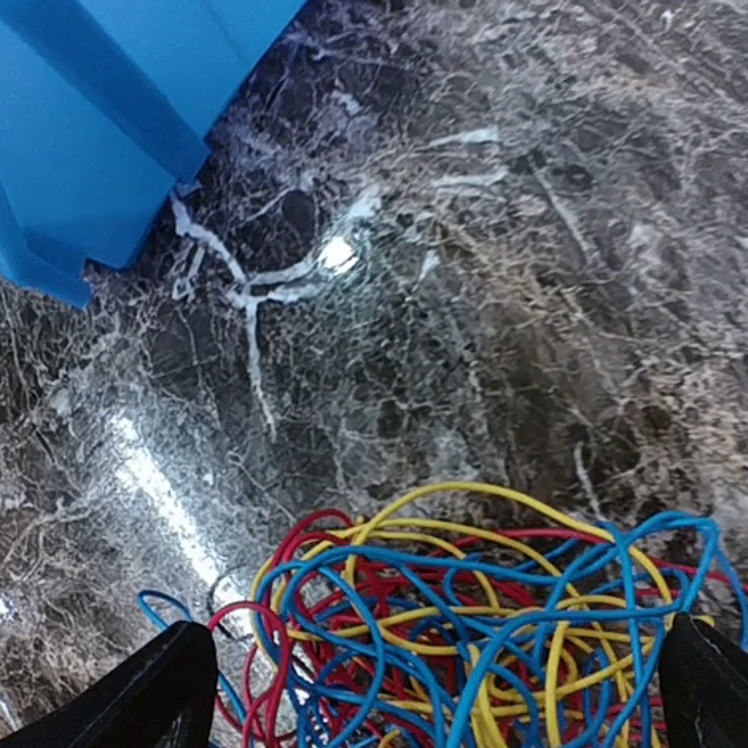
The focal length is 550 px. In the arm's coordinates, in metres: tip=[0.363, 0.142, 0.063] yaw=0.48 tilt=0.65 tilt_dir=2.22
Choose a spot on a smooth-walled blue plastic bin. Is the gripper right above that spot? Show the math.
Smooth-walled blue plastic bin: at (80, 104)
Where the gripper would land: (459, 611)
Gap right in the image ≈ -0.104 m
Gap up in the image ≈ 0.136 m
Image right, in the arm's axes = (cos(yaw), sin(yaw)) = (cos(0.48), sin(0.48)) = (0.887, 0.462)
Image up, in the arm's axes = (-sin(yaw), cos(yaw)) = (-0.462, 0.887)
Move = gap right × image right + gap up × image up = -0.104 × (0.887, 0.462) + 0.136 × (-0.462, 0.887) = (-0.155, 0.073) m
Goal = tip + move = (0.363, 0.142) + (-0.155, 0.073) = (0.208, 0.215) m
Distance to move = √((-0.155)² + 0.073²) = 0.171 m
Lined up (within 0.02 m)? 0.171 ≥ 0.02, so no
